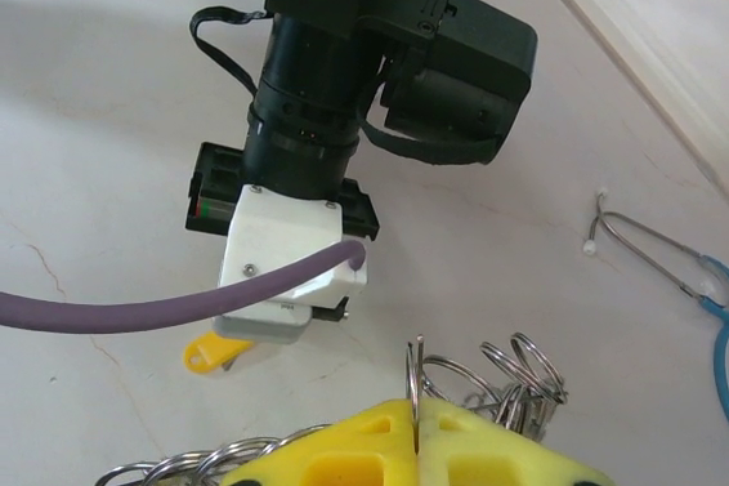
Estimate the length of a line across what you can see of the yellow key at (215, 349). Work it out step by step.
True span ≈ 2.4 cm
Edge pixels: (205, 334), (226, 365)
Span in pixels = √((226 - 205)² + (365 - 334)²) = 37 px
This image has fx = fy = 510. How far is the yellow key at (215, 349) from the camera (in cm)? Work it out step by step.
Depth = focal length · true span / span in pixels = 510 · 2.4 / 37 = 33.1 cm
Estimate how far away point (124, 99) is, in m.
0.382
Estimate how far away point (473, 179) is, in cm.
46.3
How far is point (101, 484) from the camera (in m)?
0.265
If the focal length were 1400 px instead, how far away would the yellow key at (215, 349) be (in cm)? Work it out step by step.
Depth = focal length · true span / span in pixels = 1400 · 2.4 / 37 = 90.8 cm
